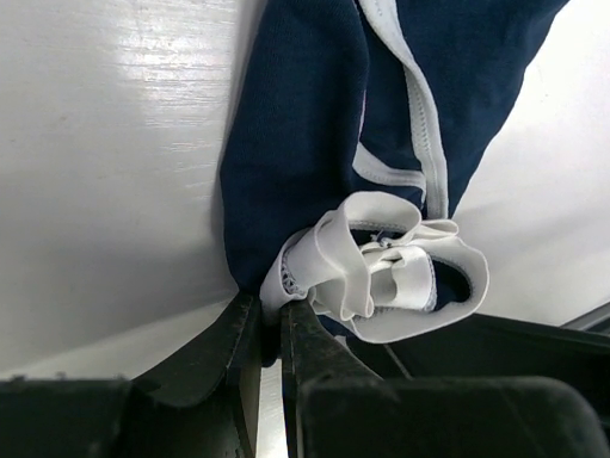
Q1. How much farther away does point (531, 303) sit than point (159, 321)?
A1. 7.9 inches

Q2. How much farther away does point (321, 97) sit than point (128, 18)?
A2. 1.3 inches

Q3. How much farther away does point (158, 336) sit than point (5, 375)?
A3. 0.9 inches

Q4. How far apart are point (128, 18) and point (159, 321) in real space, point to point?
A4. 3.4 inches

Q5. Now find how far point (507, 346) is from point (5, 375).
A5. 5.7 inches

Q6. Depth reading at point (507, 346)?
A6. 5.8 inches

